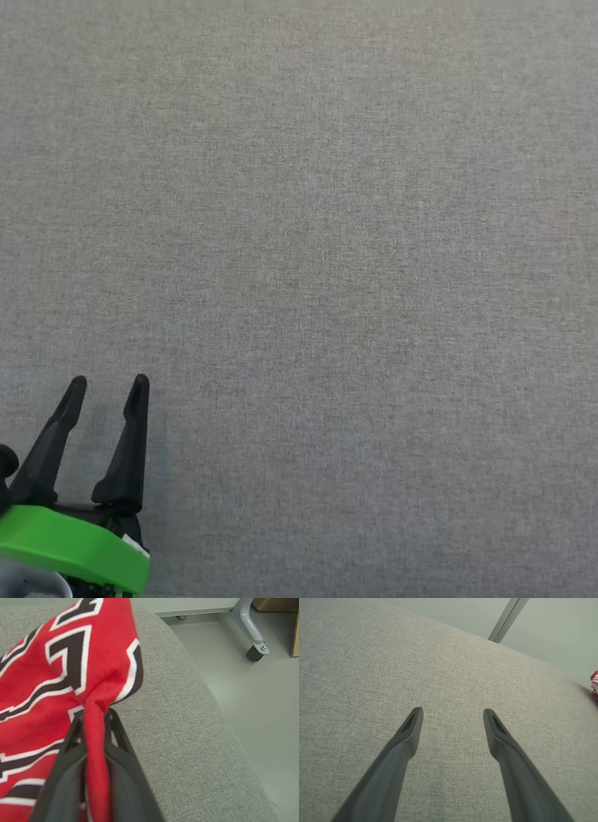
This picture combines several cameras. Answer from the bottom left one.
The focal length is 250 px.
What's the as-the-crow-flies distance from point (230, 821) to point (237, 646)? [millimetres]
848
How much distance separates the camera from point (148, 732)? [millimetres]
236
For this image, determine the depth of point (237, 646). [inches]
38.2
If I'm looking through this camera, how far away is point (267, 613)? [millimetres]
1114
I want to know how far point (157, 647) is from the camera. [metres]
0.302
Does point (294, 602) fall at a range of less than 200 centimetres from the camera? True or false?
true
